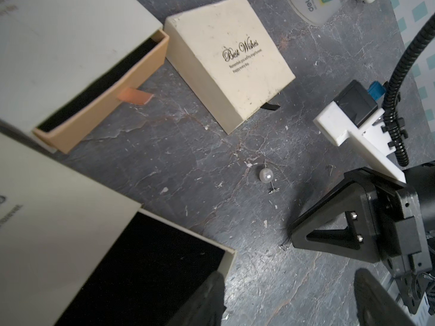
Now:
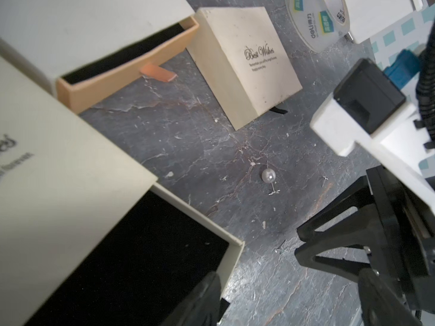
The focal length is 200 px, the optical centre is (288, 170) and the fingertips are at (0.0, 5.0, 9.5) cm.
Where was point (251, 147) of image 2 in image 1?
[246, 149]
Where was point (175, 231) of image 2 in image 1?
[169, 247]
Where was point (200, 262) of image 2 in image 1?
[198, 271]
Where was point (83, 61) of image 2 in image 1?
[54, 107]
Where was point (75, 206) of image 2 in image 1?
[66, 243]
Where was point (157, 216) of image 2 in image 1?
[149, 235]
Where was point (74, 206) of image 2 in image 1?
[65, 244]
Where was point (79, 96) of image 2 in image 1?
[59, 139]
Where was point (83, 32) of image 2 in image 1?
[50, 78]
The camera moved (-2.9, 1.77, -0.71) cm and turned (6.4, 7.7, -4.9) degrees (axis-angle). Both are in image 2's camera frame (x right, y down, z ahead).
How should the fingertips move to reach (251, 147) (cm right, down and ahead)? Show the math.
In image 1: (246, 149)
Lens distortion: small
With the camera's turn undone = (246, 149) rotated by (-6.4, -7.7, 4.9) degrees = (218, 166)
Shift in x = 218 - 251 = -33 px
Pixels from centre = 218 - 288 = -70 px
Depth = (focal length * move right - pixels from centre * move ahead) / shift = (200 * (-2.9) - (-70) * (-0.71)) / (-33) = (-580 - 49.7) / (-33) = -629.7 / (-33) = 19.1 cm
Right of the camera ≈ -3.5 cm
Down from the camera ≈ -2.0 cm
Offset = (right, down, depth) - fingertips = (-3.5, -2.0, 19.1) - (0.0, 5.0, 9.5) = (-3.5, -7.0, 9.6) cm
Would the fingertips close on that exact spot? no
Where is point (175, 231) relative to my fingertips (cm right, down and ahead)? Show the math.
In image 1: (169, 247)
Lens distortion: small
With the camera's turn undone = (169, 247) rotated by (-6.4, -7.7, 4.9) degrees = (113, 270)
Shift in x = 113 - 175 = -62 px
Pixels from centre = 113 - 288 = -175 px
Depth = (focal length * move right - pixels from centre * move ahead) / shift = (200 * (-2.9) - (-175) * (-0.71)) / (-62) = (-580 - 124.25) / (-62) = -704.25 / (-62) = 11.4 cm
Right of the camera ≈ -6.5 cm
Down from the camera ≈ 3.3 cm
Offset = (right, down, depth) - fingertips = (-6.5, 3.3, 11.4) - (0.0, 5.0, 9.5) = (-6.5, -1.7, 1.9) cm
Would the fingertips close on that exact spot? no
